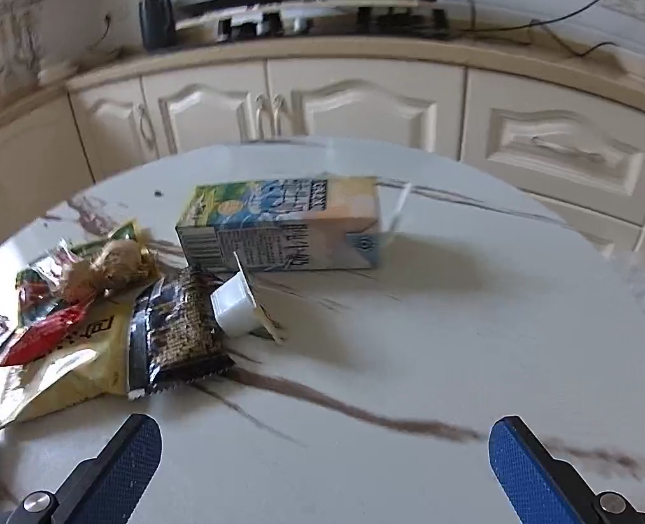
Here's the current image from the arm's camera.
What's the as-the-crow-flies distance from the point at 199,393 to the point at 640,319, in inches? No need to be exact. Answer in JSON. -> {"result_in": 11}
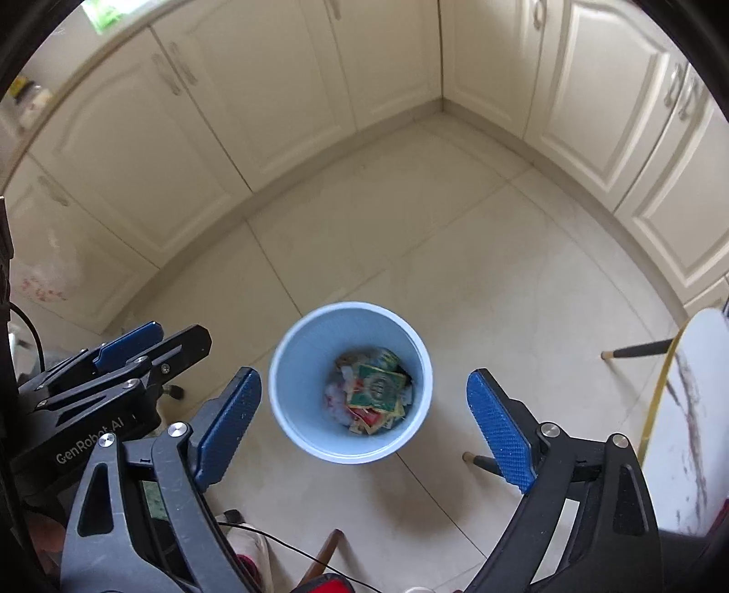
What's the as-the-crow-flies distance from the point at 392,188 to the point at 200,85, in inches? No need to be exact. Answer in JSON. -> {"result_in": 27}
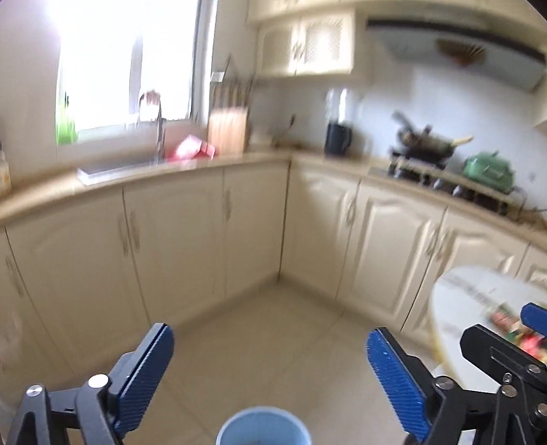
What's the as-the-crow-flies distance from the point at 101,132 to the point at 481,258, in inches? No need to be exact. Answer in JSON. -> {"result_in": 76}
